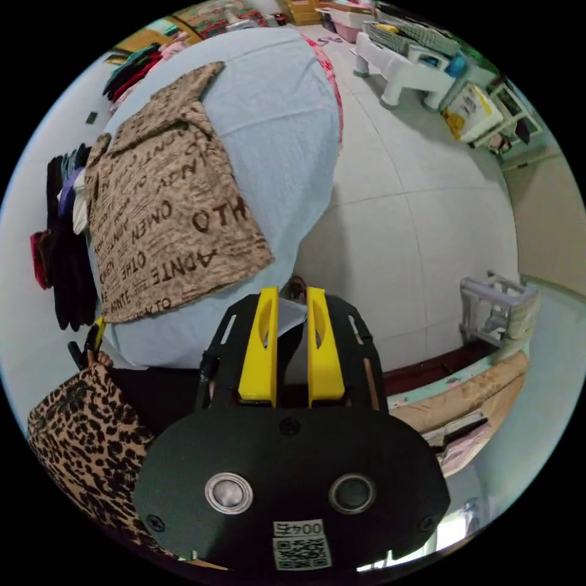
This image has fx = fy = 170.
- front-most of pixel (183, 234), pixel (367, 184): pixel (183, 234)
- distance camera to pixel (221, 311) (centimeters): 26.1
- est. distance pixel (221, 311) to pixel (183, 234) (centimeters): 14.1
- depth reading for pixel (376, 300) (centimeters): 91.8
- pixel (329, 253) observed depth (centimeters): 89.1
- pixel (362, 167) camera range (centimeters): 74.0
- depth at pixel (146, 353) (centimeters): 34.7
